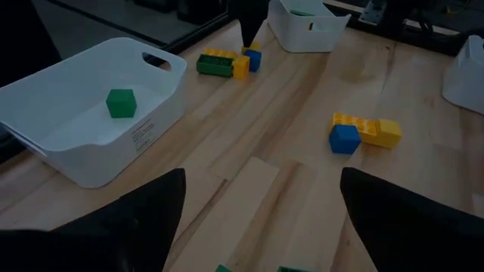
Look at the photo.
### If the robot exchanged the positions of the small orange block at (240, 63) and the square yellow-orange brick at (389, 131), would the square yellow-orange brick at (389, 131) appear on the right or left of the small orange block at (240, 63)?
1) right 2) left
2

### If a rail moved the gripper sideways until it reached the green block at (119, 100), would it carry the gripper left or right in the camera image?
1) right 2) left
2

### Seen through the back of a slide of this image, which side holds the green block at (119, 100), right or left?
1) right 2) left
1

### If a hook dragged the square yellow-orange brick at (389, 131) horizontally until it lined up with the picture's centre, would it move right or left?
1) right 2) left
2

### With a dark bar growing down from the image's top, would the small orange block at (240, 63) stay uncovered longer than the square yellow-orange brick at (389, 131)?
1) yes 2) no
2

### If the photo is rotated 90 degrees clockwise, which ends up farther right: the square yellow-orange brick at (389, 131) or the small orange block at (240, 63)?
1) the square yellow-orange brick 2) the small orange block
2

